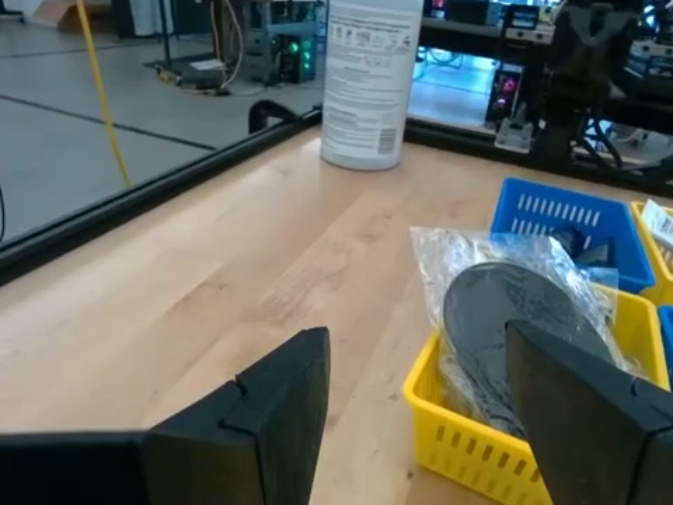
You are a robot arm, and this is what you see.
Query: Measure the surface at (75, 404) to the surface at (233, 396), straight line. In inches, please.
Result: 8.8 inches.
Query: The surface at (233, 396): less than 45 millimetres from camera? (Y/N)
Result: N.
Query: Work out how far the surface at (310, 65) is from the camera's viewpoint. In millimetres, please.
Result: 4705 millimetres.
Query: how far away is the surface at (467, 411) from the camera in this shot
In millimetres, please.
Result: 204 millimetres.
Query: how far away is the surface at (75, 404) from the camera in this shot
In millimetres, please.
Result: 249 millimetres.
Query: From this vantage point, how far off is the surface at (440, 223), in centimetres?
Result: 46.4 centimetres.
